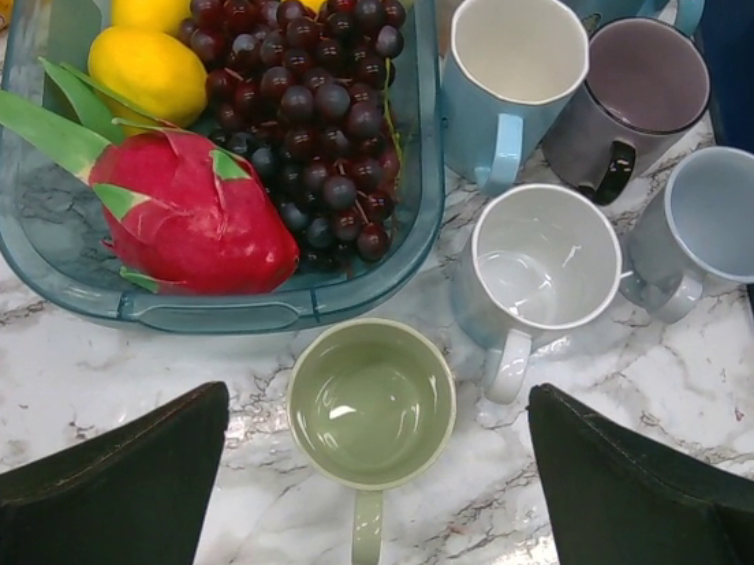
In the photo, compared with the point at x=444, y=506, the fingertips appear higher.
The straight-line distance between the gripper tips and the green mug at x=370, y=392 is 21.1 centimeters.
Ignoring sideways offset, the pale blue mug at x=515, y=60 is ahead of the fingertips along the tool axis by 26.2 centimeters.
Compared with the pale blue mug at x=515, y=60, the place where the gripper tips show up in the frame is lower.
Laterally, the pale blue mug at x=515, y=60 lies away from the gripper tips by 7.9 centimeters right.
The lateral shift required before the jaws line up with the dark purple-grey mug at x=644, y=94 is 18.6 centimeters right.
